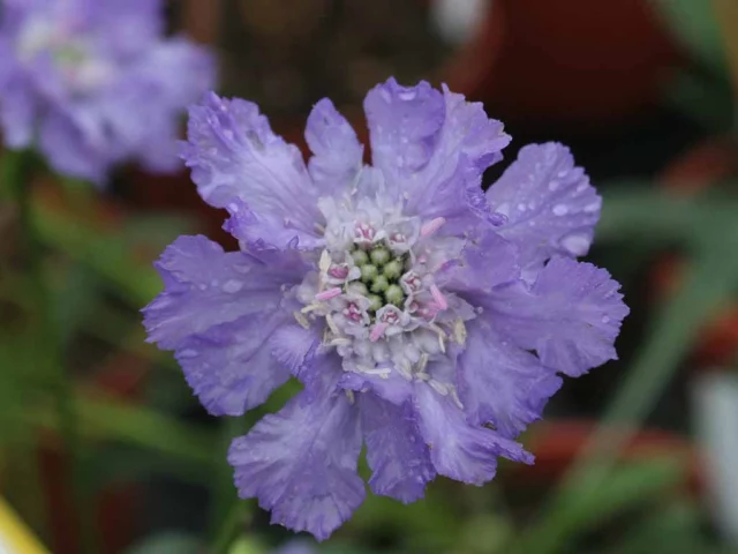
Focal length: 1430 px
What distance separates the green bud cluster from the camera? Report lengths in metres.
0.206 meters
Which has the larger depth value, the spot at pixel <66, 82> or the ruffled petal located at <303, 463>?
the spot at pixel <66, 82>
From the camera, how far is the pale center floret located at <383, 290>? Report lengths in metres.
0.205 meters
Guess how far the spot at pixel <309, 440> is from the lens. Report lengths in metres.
0.191 meters
